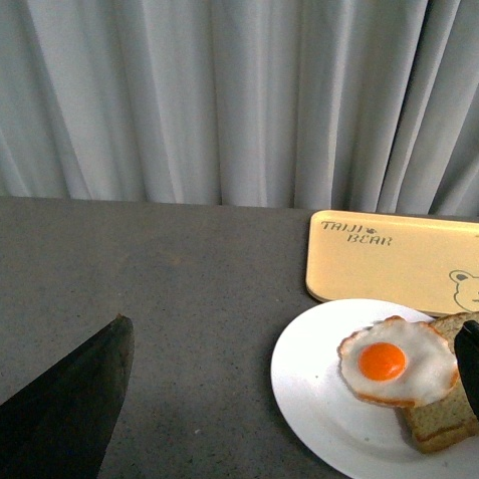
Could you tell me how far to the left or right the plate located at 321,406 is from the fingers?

right by 5.0 cm

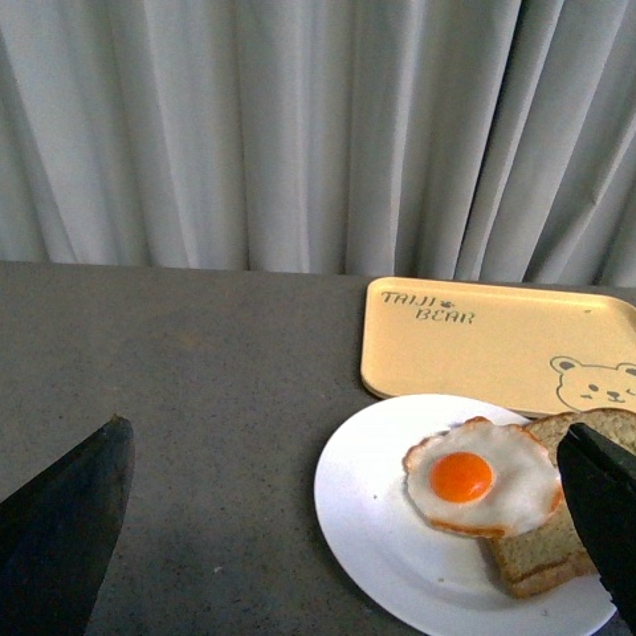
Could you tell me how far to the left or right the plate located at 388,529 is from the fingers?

right by 5.6 cm

